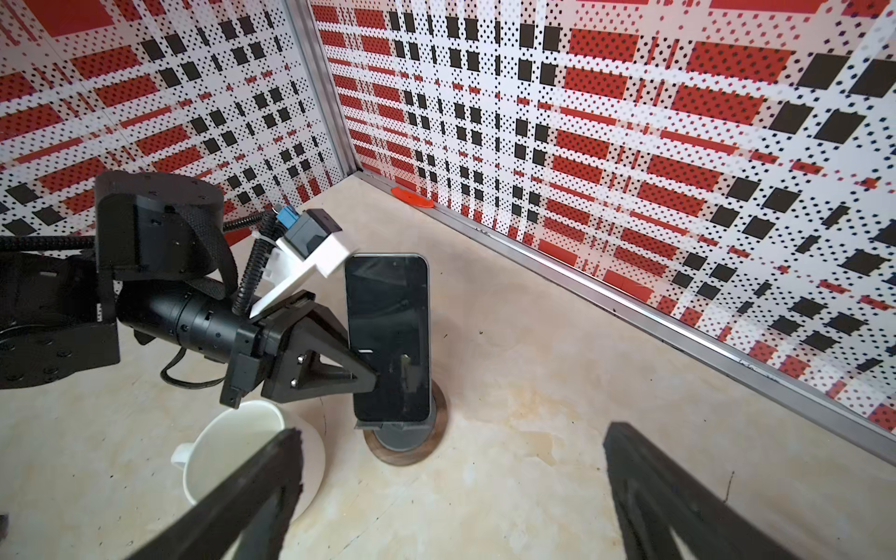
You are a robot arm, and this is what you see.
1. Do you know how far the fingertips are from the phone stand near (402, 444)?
262 millimeters
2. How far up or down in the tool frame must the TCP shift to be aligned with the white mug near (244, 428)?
Down by 169 millimeters
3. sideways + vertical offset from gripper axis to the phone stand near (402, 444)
Left by 52 millimeters, down by 205 millimeters
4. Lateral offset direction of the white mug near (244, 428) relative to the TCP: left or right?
Left
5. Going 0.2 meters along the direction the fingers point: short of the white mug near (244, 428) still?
No
